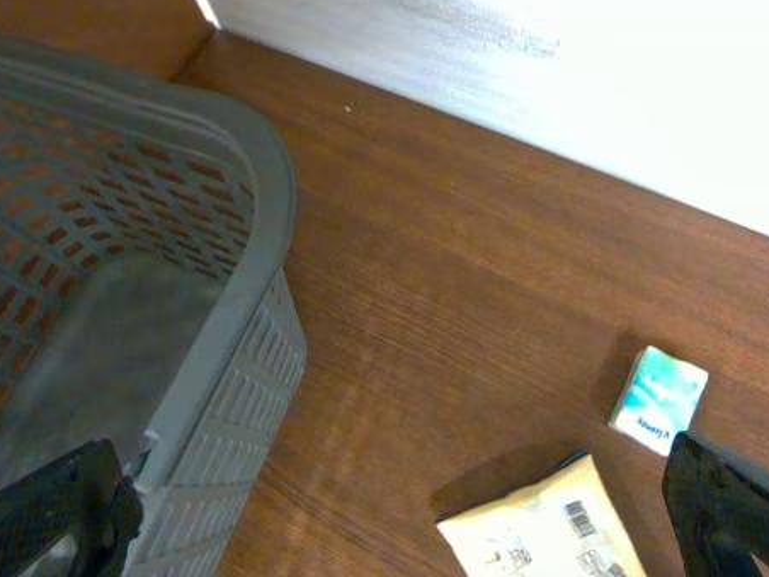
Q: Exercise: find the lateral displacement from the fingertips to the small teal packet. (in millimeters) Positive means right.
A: +216
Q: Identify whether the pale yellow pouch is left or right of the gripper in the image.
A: right
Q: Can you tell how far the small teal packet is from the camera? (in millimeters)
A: 454
